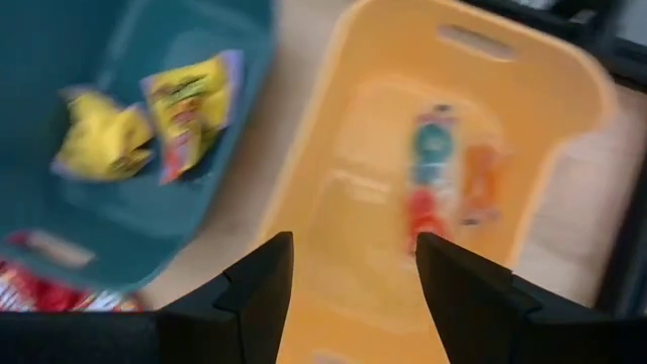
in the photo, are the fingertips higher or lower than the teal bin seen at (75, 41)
Lower.

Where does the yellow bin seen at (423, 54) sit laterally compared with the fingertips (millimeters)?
Right by 51 mm.

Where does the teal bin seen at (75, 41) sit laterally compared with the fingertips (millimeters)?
Left by 179 mm.

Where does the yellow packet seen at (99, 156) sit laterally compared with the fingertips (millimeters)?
Left by 158 mm.

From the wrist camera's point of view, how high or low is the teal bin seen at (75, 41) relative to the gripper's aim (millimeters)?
Up by 69 mm.

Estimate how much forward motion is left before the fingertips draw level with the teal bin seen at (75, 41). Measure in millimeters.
141 mm.

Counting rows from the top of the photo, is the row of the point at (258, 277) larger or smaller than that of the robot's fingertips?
Larger.

